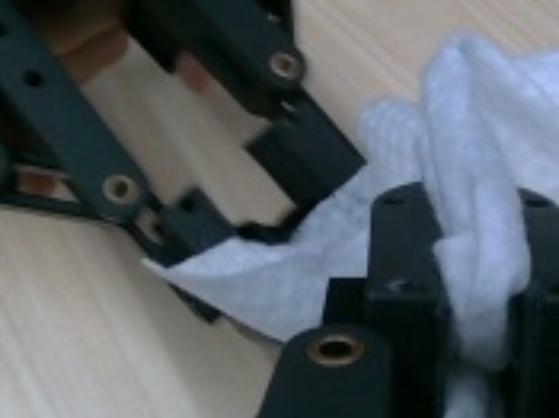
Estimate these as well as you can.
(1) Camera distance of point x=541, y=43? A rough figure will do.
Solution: 9 inches
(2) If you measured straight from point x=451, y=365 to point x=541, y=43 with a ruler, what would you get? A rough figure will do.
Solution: 7 inches
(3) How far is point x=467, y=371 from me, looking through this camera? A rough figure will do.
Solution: 3 inches
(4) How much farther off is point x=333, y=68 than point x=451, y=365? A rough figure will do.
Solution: 6 inches
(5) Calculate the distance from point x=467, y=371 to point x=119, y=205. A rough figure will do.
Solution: 3 inches
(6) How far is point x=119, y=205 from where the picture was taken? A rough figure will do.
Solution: 5 inches
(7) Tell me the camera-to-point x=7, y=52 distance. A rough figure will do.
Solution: 5 inches
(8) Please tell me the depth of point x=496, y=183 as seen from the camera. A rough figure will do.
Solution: 3 inches
